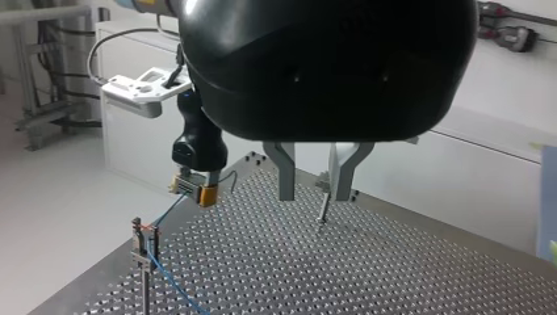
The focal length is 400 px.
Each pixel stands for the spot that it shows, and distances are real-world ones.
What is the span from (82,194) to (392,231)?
1504mm

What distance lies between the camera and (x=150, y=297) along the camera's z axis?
0.570 meters

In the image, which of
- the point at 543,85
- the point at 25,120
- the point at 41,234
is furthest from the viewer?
the point at 25,120

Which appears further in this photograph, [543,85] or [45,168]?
[45,168]

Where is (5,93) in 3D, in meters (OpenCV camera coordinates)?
(-1.707, -0.448, 2.474)

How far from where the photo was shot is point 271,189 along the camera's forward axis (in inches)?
33.75

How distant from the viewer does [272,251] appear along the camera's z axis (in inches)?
27.19

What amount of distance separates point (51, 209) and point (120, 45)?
2.453 ft

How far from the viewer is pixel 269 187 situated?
867mm

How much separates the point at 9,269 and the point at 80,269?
233mm

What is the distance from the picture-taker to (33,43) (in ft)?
6.073

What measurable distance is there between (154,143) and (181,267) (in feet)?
4.065

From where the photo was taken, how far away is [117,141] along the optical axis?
6.142 feet

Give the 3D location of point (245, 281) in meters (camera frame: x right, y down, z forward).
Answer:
(-0.057, 0.180, 0.622)

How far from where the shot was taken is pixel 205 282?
23.94 inches

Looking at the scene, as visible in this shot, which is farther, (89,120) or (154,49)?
(89,120)

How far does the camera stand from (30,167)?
1914 millimetres
